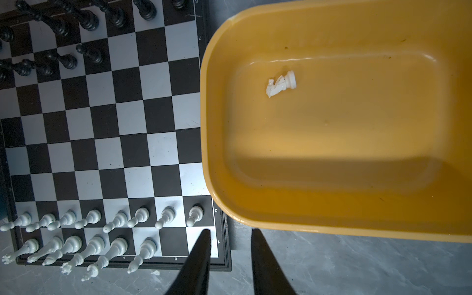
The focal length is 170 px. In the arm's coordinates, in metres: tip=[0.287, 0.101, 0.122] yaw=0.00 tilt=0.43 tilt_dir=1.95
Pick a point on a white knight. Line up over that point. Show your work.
White knight: pixel (281, 83)
Going straight down, the gripper lands at: (241, 190)
Offset right in the image ~ 0.040 m
Offset up in the image ~ 0.103 m
Image right, in the arm's axes = (cos(yaw), sin(yaw)) = (cos(0.00), sin(0.00)) = (1.000, 0.000)
Image up, in the arm's axes = (-sin(yaw), cos(yaw)) = (0.000, 1.000)
Move = offset right * image right + offset up * image up = 0.040 * (1.000, 0.000) + 0.103 * (0.000, 1.000) = (0.040, 0.103) m
Target = tip + move = (0.287, 0.101) + (0.040, 0.103) = (0.327, 0.204) m
Length of the move = sqrt(0.040**2 + 0.103**2) = 0.110 m
Lined up before the move (within 0.02 m)? 0.110 >= 0.02, so no
